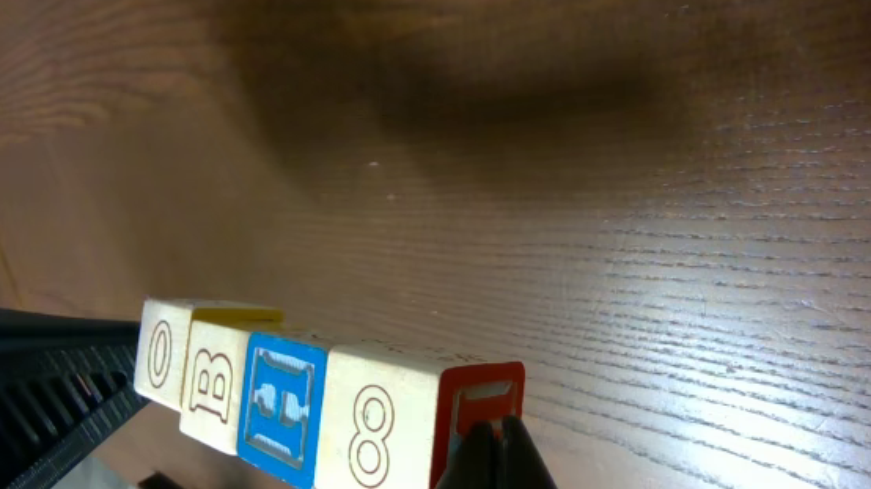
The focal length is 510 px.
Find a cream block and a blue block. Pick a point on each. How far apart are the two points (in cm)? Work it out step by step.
Cream block: pixel (220, 340), depth ≈ 12.4 cm
Blue block: pixel (286, 363), depth ≈ 10.9 cm
Difference across the image ≈ 2.2 cm
Depth difference = 12.4 - 10.9 = 1.5 cm
Straight-line distance = sqrt(difference across the image^2 + depth difference^2) = sqrt(2.2^2 + 1.5^2) = 2.7 cm
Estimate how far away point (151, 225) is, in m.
0.41
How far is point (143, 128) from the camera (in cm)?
37.1
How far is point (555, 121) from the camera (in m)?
0.18
